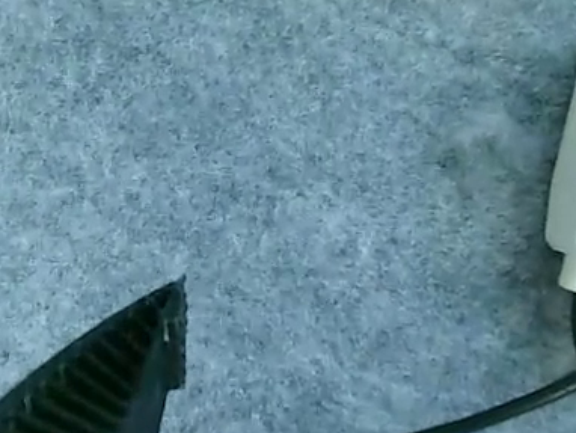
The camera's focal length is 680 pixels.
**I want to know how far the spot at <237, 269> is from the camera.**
18.0 cm from the camera.

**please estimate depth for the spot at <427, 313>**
It's 17.2 cm away.

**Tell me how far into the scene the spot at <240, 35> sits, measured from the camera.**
Looks like 18.2 cm.

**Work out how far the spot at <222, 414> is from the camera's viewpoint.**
The depth is 17.9 cm.

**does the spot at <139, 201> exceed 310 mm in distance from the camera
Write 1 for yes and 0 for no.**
0

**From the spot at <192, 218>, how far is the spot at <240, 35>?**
5.1 cm

